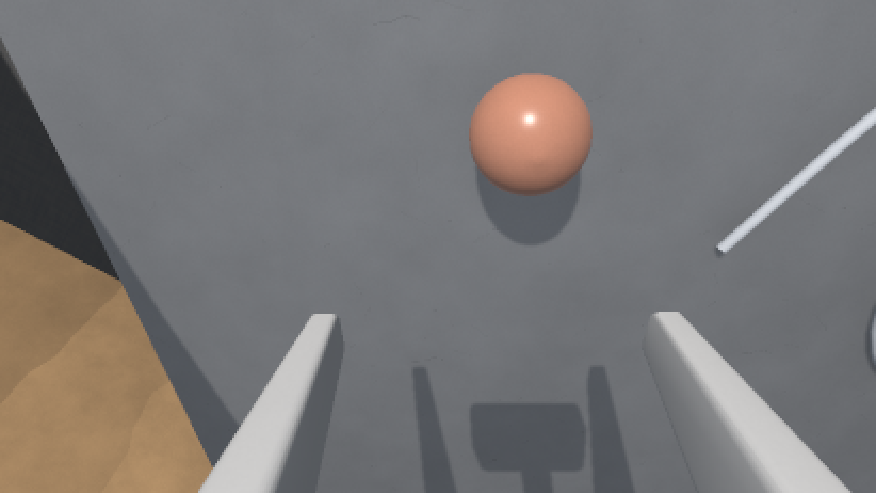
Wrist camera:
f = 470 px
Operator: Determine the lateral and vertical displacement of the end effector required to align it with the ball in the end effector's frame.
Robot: Right: 0.5 inches, up: 1.3 inches
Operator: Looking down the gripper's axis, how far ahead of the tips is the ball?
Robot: 1.7 inches
